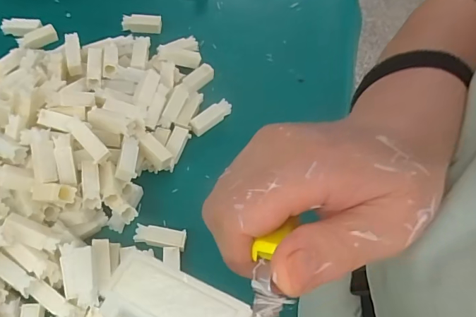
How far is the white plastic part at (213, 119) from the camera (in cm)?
55.7
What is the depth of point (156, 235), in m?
0.470
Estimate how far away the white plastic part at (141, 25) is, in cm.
64.0
